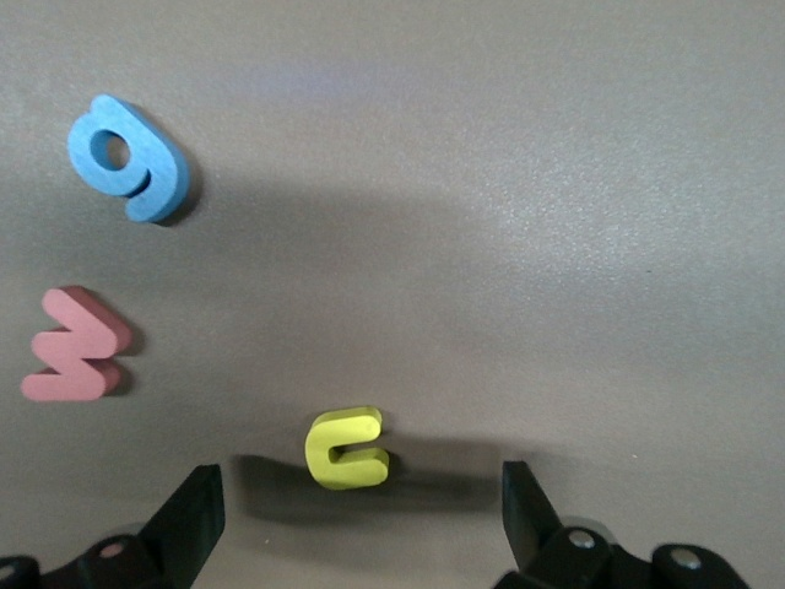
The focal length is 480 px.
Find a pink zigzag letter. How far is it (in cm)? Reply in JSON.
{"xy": [77, 350], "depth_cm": 14.0}
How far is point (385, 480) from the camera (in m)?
0.153
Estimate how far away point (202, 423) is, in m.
0.151
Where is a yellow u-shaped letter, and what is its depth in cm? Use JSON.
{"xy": [336, 469], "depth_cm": 14.5}
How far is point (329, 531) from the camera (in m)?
0.156
